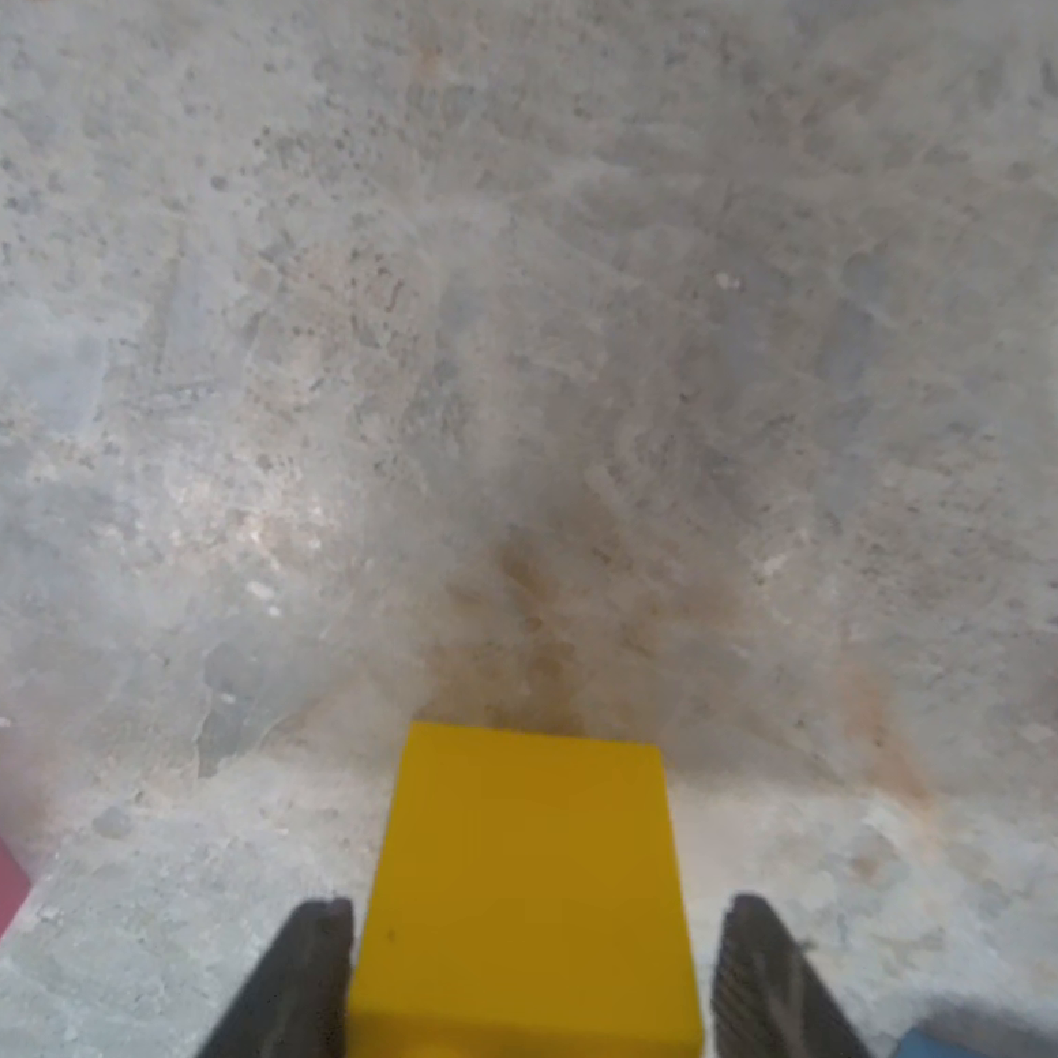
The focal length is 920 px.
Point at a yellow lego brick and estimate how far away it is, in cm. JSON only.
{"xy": [528, 1025], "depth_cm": 7.3}
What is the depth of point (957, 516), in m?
0.10
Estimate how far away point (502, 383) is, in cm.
10.2
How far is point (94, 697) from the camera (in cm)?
11.7
